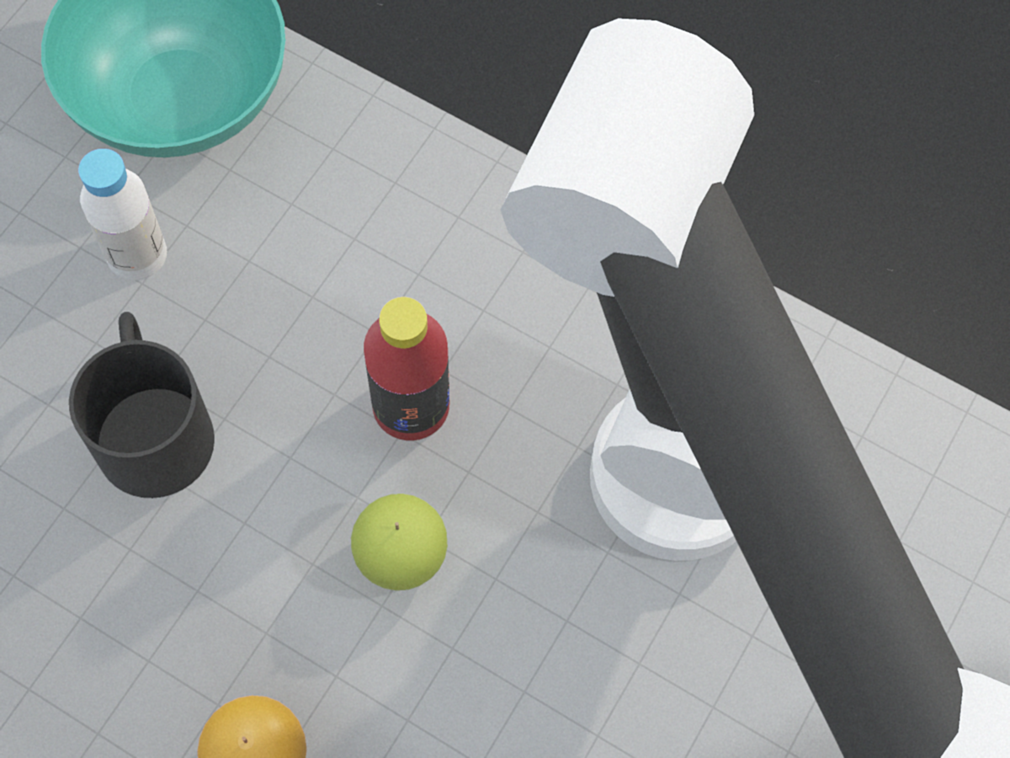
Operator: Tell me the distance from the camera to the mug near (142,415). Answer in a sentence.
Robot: The camera's distance to the mug near (142,415) comes out to 1.144 metres.
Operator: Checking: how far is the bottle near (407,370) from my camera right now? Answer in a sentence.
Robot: Along the camera's viewing axis, the bottle near (407,370) is 1.043 metres out.
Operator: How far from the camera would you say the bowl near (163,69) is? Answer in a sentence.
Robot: From where the picture was taken, the bowl near (163,69) is about 1.257 metres away.
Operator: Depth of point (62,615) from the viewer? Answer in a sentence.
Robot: From where the picture was taken, point (62,615) is about 1.091 metres away.
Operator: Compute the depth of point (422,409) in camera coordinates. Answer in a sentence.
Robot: Looking through the camera, point (422,409) is about 1.095 metres away.
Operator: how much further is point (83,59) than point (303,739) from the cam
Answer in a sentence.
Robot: Depth-wise, point (83,59) exceeds point (303,739) by 0.210 metres.
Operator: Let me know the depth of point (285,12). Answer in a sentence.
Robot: The camera's distance to point (285,12) comes out to 2.265 metres.
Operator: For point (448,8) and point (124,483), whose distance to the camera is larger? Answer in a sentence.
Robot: Of the two, point (448,8) and point (124,483), the farther is point (448,8).
